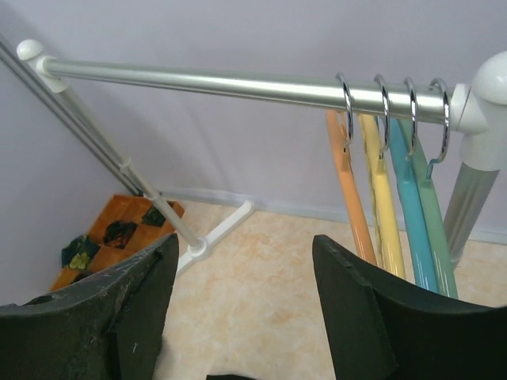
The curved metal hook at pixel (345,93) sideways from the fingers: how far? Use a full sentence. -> I need to move sideways to line up with the curved metal hook at pixel (345,93), and the move is 0.060 m right.
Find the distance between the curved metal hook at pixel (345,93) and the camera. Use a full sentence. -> Measured from the camera, the curved metal hook at pixel (345,93) is 0.186 m away.
